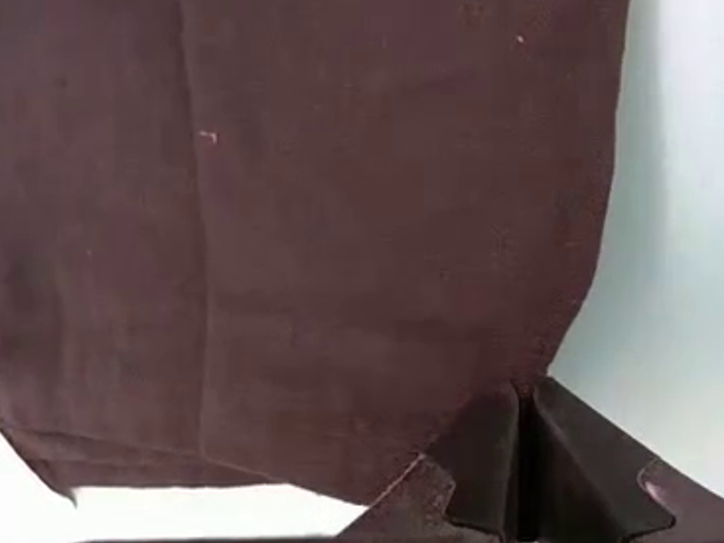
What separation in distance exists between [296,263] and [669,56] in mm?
103

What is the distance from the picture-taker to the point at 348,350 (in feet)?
0.56

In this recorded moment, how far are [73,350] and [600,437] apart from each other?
0.18m

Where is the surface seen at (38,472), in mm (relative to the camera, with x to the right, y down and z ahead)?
(-107, 68, 228)

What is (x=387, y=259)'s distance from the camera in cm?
16.1

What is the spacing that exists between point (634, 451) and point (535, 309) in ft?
0.25

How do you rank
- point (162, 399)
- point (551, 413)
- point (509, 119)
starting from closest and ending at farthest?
point (551, 413) < point (509, 119) < point (162, 399)

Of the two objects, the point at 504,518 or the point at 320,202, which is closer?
the point at 504,518

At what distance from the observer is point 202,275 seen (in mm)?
187

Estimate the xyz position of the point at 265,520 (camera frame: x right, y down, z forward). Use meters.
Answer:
(-0.028, 0.073, 0.189)

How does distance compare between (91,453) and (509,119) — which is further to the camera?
(91,453)

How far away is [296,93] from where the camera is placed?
6.54 inches

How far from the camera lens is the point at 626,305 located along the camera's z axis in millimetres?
142

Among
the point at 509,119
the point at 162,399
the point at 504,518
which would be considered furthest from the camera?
the point at 162,399

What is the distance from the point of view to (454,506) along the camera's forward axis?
0.203 feet

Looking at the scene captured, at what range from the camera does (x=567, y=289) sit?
0.14m

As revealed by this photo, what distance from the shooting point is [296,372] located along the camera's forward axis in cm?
17.7

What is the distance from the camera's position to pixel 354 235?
0.16 meters

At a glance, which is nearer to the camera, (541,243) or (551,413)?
(551,413)

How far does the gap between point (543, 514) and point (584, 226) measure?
75 mm

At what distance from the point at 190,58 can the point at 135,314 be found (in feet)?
0.24

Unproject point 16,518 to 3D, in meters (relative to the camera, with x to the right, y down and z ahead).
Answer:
(-0.119, 0.087, 0.240)
